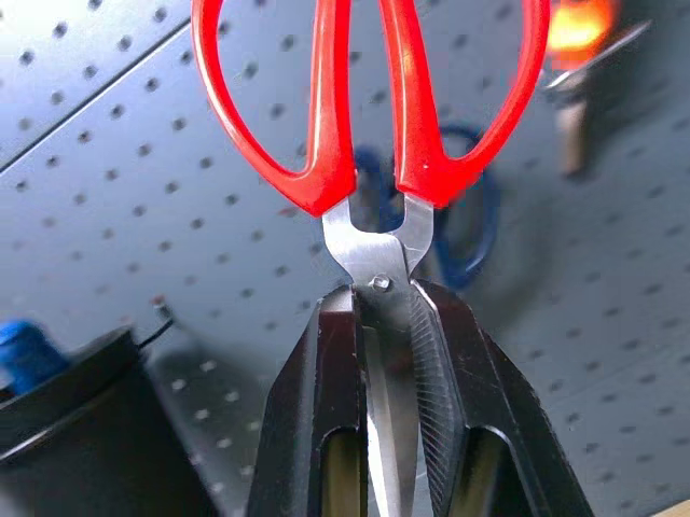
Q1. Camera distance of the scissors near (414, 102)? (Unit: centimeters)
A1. 9.4cm

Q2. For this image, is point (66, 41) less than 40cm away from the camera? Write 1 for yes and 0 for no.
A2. 1

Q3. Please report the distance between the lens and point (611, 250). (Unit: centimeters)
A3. 23.6cm

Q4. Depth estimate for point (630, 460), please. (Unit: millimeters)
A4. 274mm

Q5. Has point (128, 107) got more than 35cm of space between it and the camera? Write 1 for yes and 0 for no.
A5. 0

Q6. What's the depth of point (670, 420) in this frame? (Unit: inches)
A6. 10.4in

